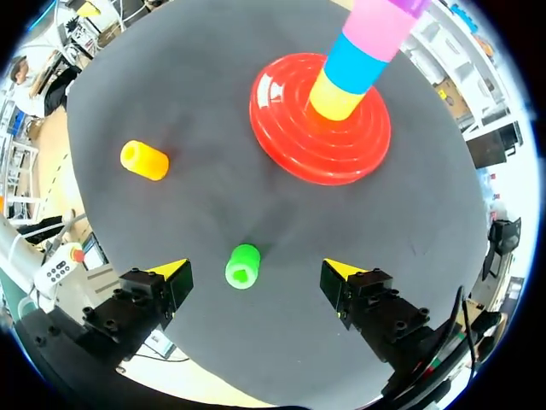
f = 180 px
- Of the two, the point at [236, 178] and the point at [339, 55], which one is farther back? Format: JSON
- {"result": "point at [236, 178]"}
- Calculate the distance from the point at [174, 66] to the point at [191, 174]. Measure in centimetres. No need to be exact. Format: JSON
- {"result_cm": 18}
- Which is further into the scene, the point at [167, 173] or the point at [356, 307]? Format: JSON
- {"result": "point at [167, 173]"}
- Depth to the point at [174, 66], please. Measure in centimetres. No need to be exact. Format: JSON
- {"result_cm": 19}
